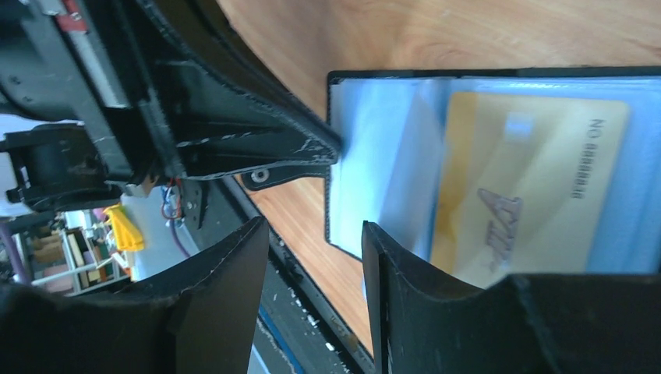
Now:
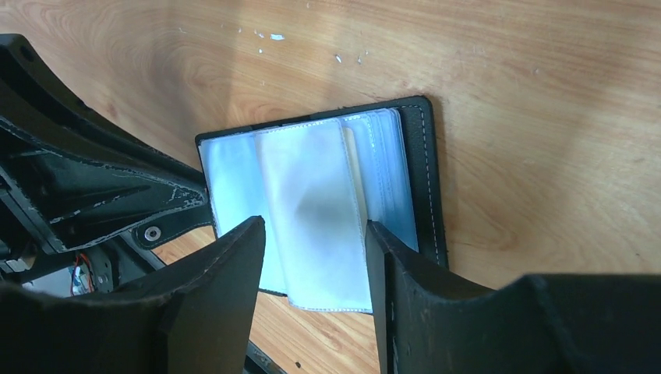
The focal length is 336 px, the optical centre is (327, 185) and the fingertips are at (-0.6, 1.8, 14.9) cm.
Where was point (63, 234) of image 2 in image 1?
[186, 159]
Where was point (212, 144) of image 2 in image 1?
[354, 86]
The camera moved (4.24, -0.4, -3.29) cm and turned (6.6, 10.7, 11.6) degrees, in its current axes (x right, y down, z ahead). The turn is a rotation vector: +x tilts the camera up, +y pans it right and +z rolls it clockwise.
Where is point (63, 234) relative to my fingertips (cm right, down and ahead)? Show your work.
Same point in image 1: (186, 159)
Lens distortion: too large to triangulate
Depth by eye ≈ 18.0 cm
Right of the camera ≈ -14.3 cm
Down from the camera ≈ 2.7 cm
From the fingertips = (right, down, depth) - fingertips = (-14.3, 2.7, 18.0) - (-0.6, 1.8, 14.9) = (-13.7, 0.9, 3.1) cm
Between the fingers? no
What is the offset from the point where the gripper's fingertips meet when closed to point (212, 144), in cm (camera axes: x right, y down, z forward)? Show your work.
Same point in image 1: (354, 86)
Lens distortion: small
With the camera's turn undone = (354, 86) rotated by (-6.6, -10.7, -11.6) degrees = (275, 129)
Shift in x = 275 - 212 = 63 px
Pixels from centre = 275 - 327 = -52 px
Depth = (focal length · move right - pixels from centre · move ahead) / shift = (336 · 4.24 - (-52) · (-3.29)) / 63 = (1424.64 - 171.08) / 63 = 1253.56 / 63 = 19.9 cm
Right of the camera = (x - centre x) · depth / focal length = (212 - 327) · 19.9 / 336 = -6.8 cm
Down from the camera = (y - centre y) · depth / focal length = (144 - 185) · 19.9 / 336 = -2.4 cm
From the fingertips = (right, down, depth) - fingertips = (-6.8, -2.4, 19.9) - (-0.6, 1.8, 14.9) = (-6.2, -4.2, 5.0) cm
Between the fingers? no
